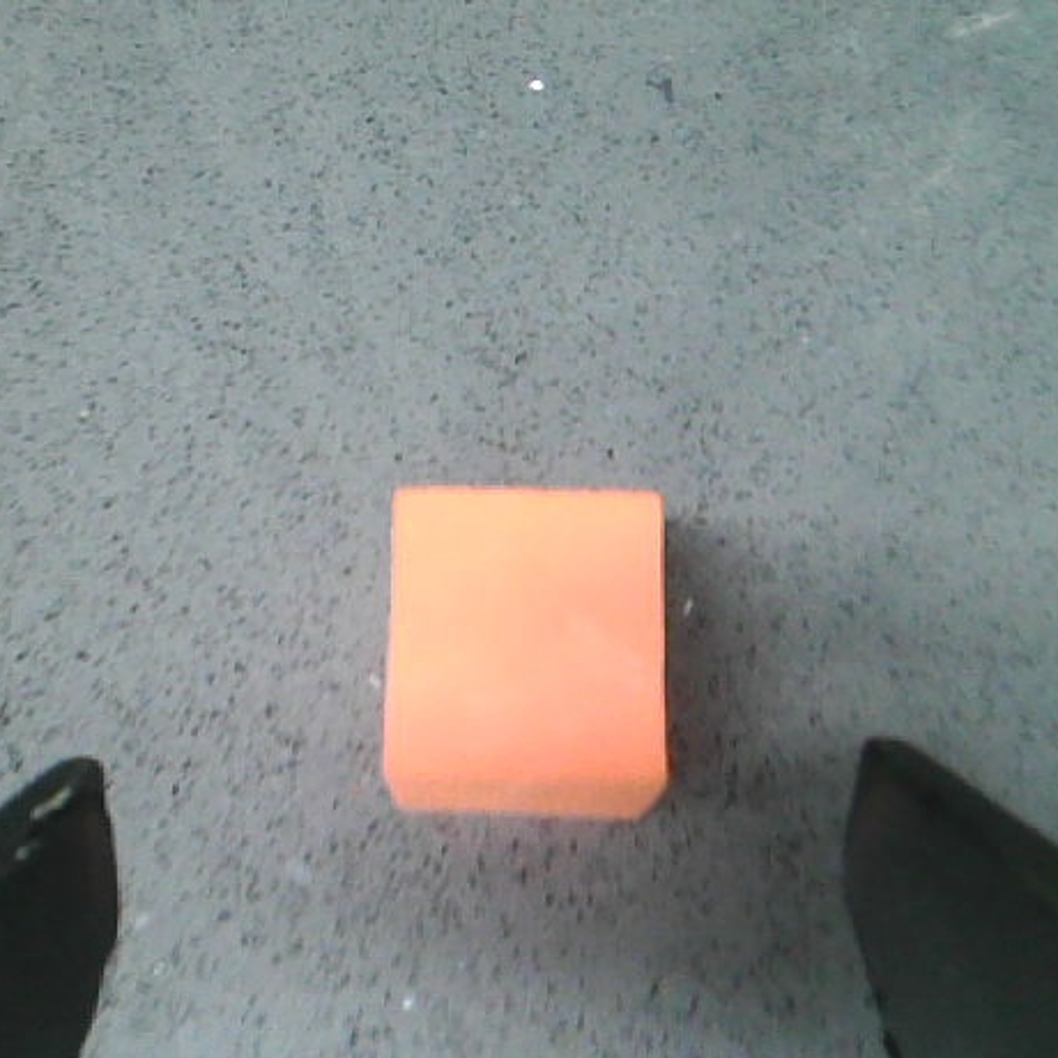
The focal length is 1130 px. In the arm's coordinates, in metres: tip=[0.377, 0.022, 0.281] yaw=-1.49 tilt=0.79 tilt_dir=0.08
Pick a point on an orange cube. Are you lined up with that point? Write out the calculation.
Orange cube: at (523, 707)
Going straight down, the gripper lands at: (507, 954)
Gap right in the image ≈ 0.004 m
Gap up in the image ≈ 0.043 m
Image right, in the arm's axes = (cos(yaw), sin(yaw)) = (cos(-1.49), sin(-1.49)) = (0.081, -0.997)
Image up, in the arm's axes = (-sin(yaw), cos(yaw)) = (0.997, 0.081)
Move = gap right · image right + gap up · image up = 0.004 · (0.081, -0.997) + 0.043 · (0.997, 0.081) = (0.043, -0.001) m
Target = tip + move = (0.377, 0.022) + (0.043, -0.001) = (0.420, 0.021) m
Length of the move = √(0.043² + (-0.001)²) = 0.043 m
Lined up (within 0.02 m)? 0.043 ≥ 0.02, so no
